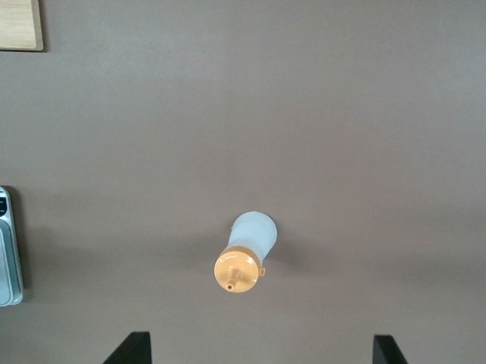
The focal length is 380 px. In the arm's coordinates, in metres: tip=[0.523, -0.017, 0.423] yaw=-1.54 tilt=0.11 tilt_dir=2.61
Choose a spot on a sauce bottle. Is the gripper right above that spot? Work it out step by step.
Sauce bottle: pixel (245, 253)
Where the gripper would land: (296, 185)
Offset right in the image ≈ -0.055 m
Offset up in the image ≈ -0.056 m
Image right, in the arm's axes = (cos(yaw), sin(yaw)) = (cos(-1.54), sin(-1.54)) = (0.031, -1.000)
Image up, in the arm's axes = (-sin(yaw), cos(yaw)) = (1.000, 0.031)
Move = offset right · image right + offset up · image up = -0.055 · (0.031, -1.000) + (-0.056) · (1.000, 0.031) = (-0.058, 0.053) m
New position = tip + move = (0.523, -0.017) + (-0.058, 0.053) = (0.465, 0.036) m
Length of the move = √((-0.058)² + 0.053²) = 0.079 m
Lined up (within 0.02 m)? 0.079 ≥ 0.02, so no
